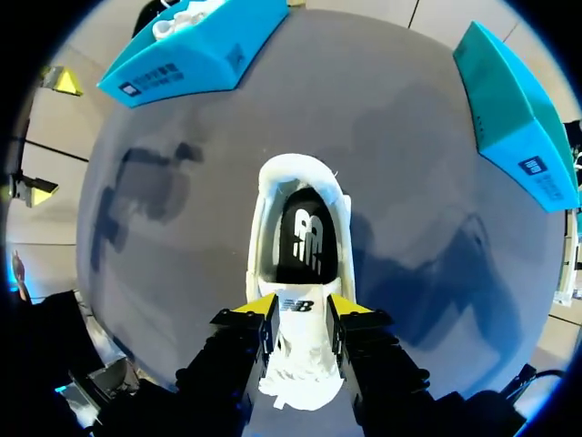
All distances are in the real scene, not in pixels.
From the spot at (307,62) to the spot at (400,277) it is 344 millimetres.
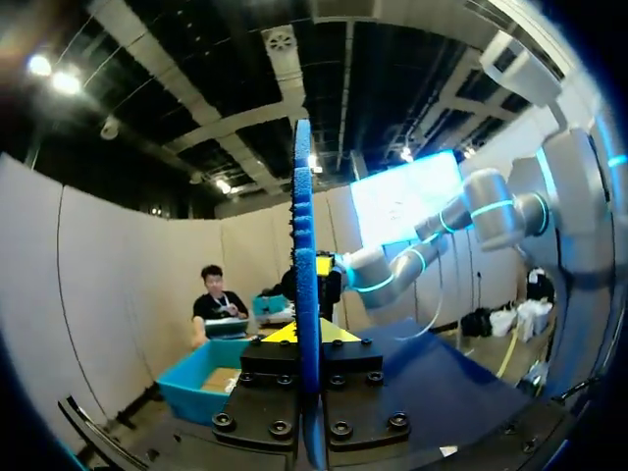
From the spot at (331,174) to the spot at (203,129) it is 3832 millimetres.
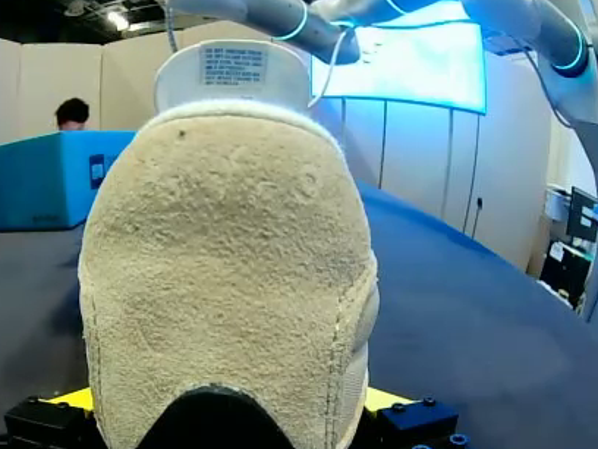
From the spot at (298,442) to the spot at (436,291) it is 251 millimetres.
